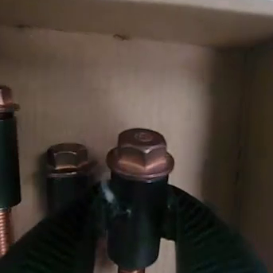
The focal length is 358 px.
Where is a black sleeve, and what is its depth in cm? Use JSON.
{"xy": [135, 228], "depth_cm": 12.0}
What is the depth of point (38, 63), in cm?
15.1
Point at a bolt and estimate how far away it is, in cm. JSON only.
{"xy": [140, 153], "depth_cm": 11.2}
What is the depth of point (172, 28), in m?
0.133
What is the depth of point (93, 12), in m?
0.118
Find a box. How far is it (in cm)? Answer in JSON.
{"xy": [108, 14], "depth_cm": 11.9}
